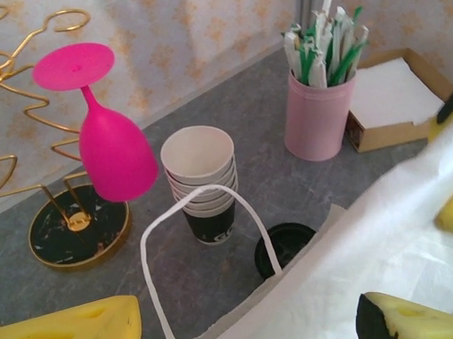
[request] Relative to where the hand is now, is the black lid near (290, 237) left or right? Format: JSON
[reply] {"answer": "right"}
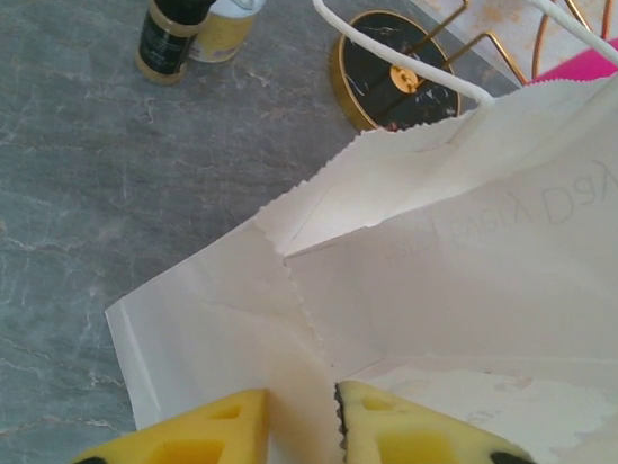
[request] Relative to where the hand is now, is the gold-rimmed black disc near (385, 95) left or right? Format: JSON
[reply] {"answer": "right"}
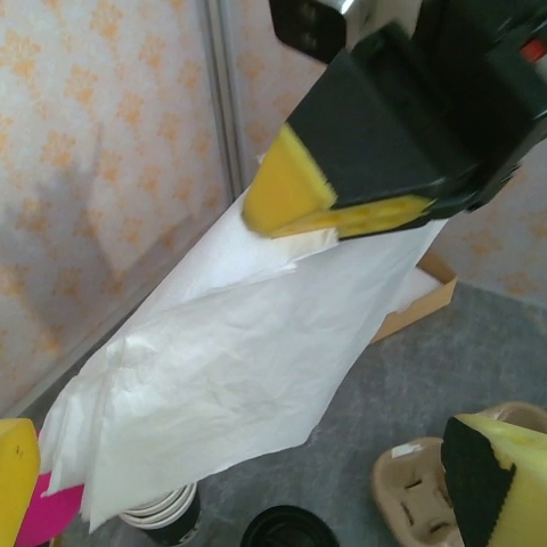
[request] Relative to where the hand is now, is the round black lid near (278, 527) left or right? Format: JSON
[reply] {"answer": "right"}
